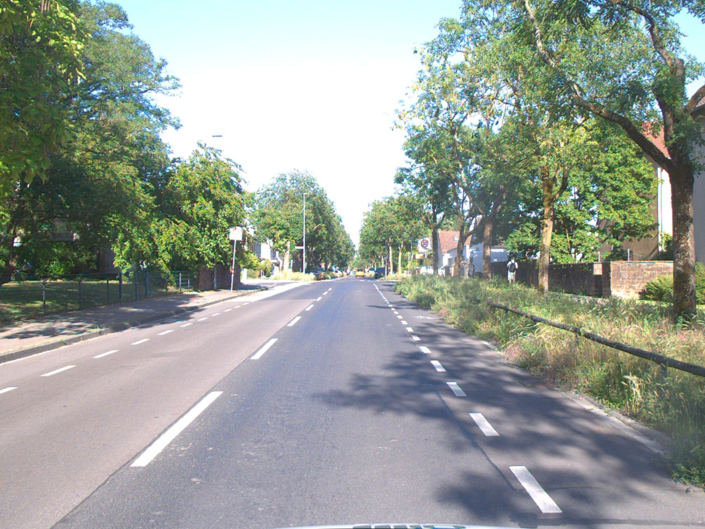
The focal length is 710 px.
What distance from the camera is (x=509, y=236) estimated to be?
41428 mm

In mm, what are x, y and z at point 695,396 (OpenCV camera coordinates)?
(3142, 1148, 6428)

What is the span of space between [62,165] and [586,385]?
15965 millimetres

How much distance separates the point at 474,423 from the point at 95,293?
23303 millimetres

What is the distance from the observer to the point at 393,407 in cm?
728

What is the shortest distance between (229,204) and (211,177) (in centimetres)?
173

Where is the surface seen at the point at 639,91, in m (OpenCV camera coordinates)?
(4.49, -2.58, 11.02)

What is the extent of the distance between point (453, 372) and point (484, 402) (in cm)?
205

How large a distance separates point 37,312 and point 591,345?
15414 mm

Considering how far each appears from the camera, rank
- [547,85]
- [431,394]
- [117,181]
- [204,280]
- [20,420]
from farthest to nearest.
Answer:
[204,280], [117,181], [547,85], [431,394], [20,420]

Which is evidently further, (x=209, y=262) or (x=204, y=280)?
(x=204, y=280)

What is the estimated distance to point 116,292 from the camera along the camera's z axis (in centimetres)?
2938

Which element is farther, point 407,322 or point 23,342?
point 407,322

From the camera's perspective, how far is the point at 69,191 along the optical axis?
20.5 m

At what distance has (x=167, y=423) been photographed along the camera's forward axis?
258 inches

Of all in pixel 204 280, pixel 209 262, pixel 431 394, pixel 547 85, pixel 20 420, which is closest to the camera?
pixel 20 420

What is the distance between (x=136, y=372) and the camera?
974 centimetres

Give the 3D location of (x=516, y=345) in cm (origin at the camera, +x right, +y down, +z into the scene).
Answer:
(269, 127, 1161)

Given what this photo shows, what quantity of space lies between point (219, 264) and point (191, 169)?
7.60 metres

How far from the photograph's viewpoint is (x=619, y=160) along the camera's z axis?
3987 cm

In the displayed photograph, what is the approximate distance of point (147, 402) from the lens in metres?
7.65

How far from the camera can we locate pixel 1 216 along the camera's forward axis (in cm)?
1790

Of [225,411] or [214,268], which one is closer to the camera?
[225,411]
